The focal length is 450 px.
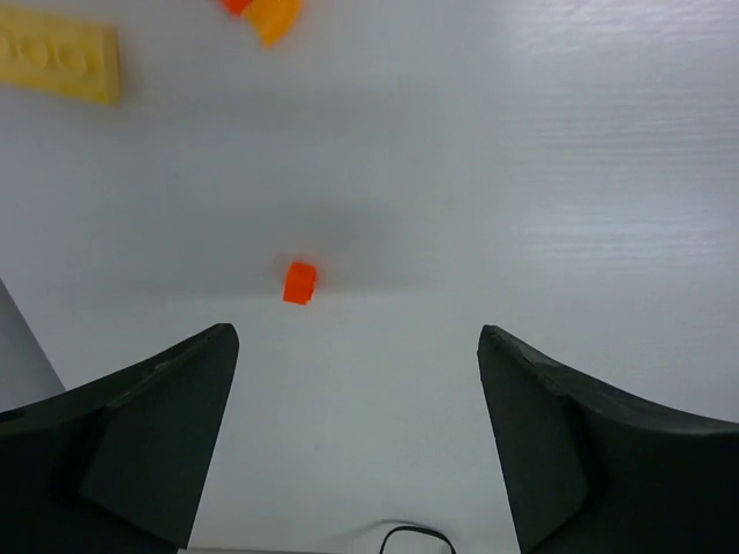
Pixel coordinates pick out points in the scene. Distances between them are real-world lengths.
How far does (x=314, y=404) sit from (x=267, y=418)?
38 mm

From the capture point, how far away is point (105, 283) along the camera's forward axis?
0.862 ft

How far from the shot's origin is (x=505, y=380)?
0.394ft

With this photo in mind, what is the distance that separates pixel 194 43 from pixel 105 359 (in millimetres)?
210

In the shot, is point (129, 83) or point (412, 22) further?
point (129, 83)

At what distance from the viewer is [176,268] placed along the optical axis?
0.252 m

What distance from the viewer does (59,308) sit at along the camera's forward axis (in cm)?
27.6

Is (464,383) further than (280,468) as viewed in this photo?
No

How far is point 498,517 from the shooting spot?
347 mm

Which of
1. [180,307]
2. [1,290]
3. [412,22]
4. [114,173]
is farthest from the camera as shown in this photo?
[1,290]

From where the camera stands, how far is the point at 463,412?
29.2 cm

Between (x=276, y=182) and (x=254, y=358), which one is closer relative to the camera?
(x=276, y=182)

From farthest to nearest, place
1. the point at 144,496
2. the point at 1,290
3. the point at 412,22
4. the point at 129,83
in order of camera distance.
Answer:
the point at 1,290 → the point at 129,83 → the point at 412,22 → the point at 144,496

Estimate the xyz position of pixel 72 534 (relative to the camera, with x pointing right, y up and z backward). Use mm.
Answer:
(-50, -42, -74)

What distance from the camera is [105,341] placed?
0.286m

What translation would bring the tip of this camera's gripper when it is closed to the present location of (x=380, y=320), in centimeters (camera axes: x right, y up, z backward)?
(1.0, -0.5, -10.9)

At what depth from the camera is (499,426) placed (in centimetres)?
12.6

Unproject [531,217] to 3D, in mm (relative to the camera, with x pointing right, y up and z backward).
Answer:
(77, 32, -219)

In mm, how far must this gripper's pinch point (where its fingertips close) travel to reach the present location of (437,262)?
99

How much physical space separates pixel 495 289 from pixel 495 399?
0.392ft

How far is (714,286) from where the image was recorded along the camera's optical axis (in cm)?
22.9

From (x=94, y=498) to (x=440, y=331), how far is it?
20.3 centimetres

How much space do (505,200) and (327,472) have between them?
23.9 centimetres

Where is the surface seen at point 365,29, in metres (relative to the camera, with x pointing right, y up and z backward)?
(-0.003, 0.104, -0.183)

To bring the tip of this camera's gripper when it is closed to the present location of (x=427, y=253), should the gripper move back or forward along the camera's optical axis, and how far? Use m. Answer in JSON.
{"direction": "forward", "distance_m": 0.084}

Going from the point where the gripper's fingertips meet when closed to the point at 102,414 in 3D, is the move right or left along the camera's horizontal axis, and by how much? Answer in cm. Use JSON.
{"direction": "left", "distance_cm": 4.2}

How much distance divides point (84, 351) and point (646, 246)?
338 mm
